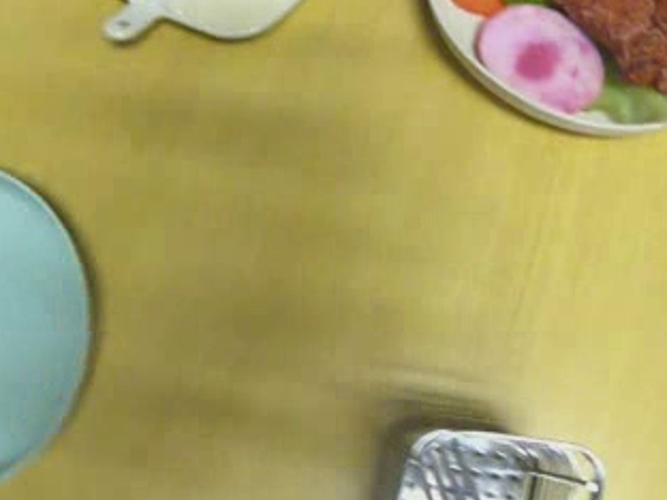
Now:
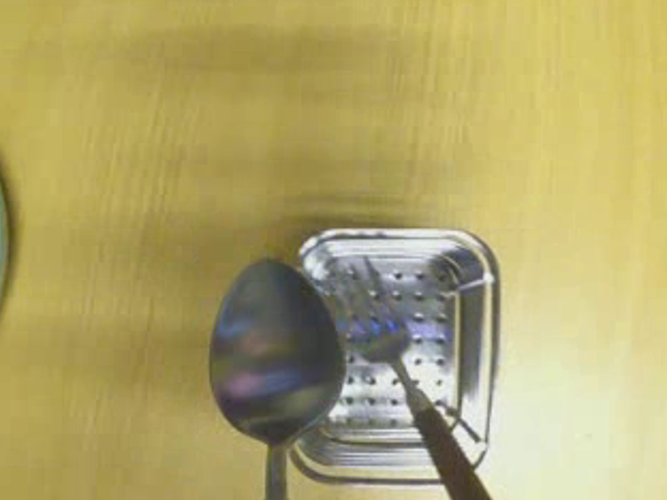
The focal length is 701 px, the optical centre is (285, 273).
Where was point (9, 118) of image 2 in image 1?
[106, 220]
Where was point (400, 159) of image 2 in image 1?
[494, 346]
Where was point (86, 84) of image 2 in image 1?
[192, 205]
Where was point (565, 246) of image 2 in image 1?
[626, 442]
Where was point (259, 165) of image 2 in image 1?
[357, 325]
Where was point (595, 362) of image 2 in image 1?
out of view
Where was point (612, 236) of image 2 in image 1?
out of view
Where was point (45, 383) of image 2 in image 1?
out of view
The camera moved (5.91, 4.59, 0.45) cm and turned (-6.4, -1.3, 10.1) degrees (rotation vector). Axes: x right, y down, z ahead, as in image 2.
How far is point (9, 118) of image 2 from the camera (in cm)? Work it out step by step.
Match in image 1: (106, 220)
Lens distortion: too large to triangulate
Depth: about 37.8 cm
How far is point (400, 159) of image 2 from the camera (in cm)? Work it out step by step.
Match in image 1: (494, 346)
Lens distortion: too large to triangulate
Depth: about 34.1 cm
